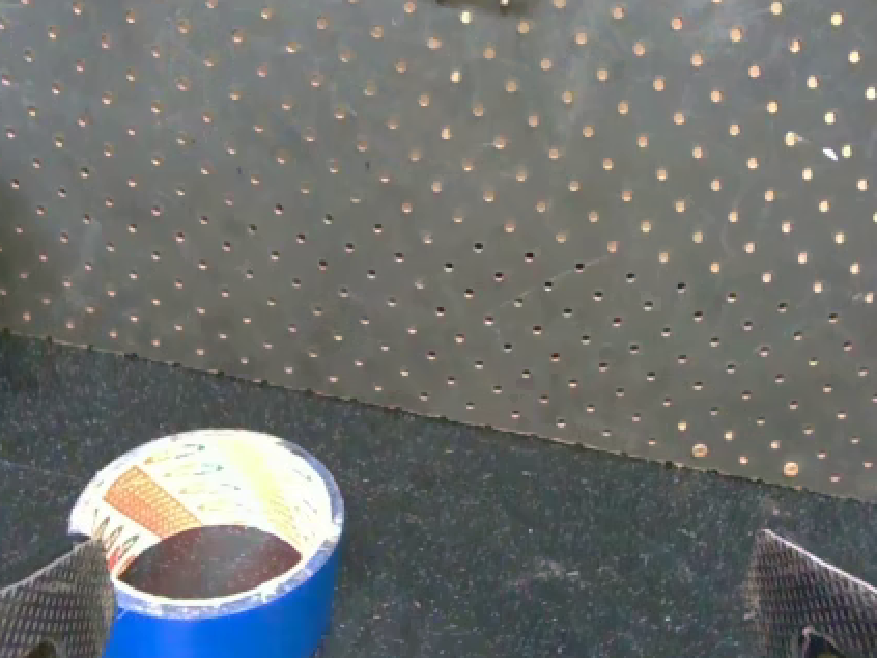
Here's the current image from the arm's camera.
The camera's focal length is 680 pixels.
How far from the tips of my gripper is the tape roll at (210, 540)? 218 mm.
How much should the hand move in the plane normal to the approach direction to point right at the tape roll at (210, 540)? 96 mm left and 138 mm down.
